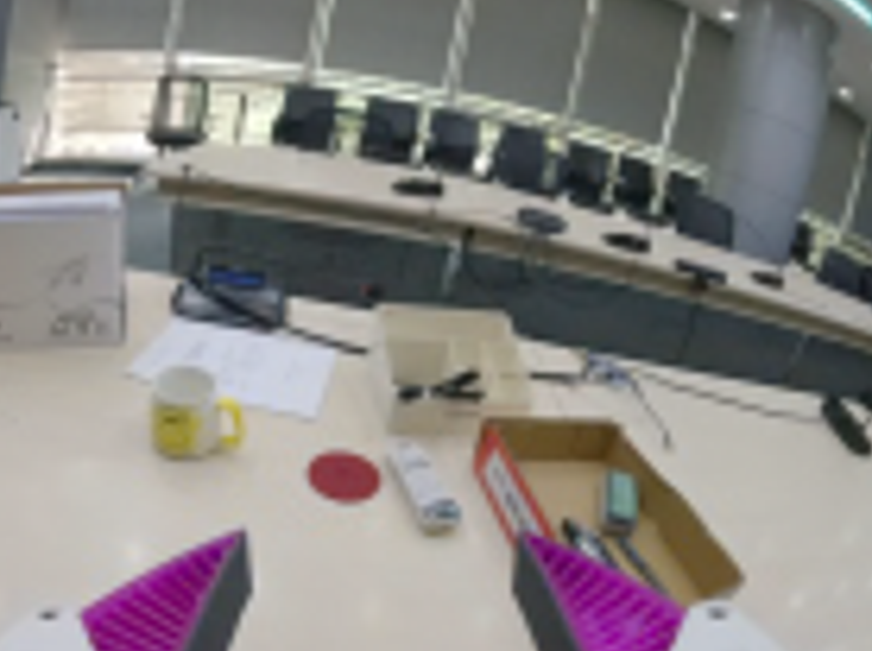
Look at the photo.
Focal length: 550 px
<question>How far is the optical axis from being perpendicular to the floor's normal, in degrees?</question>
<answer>24 degrees.</answer>
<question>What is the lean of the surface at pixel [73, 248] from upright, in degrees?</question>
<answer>2 degrees.</answer>
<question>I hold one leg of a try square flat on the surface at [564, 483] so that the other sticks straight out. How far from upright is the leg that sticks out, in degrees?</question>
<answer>1 degree.</answer>
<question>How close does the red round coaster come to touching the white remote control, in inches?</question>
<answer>0.4 in.</answer>
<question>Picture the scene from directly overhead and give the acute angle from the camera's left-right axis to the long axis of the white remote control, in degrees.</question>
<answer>64 degrees.</answer>
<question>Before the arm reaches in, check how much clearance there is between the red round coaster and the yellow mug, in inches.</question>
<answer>3.6 in.</answer>
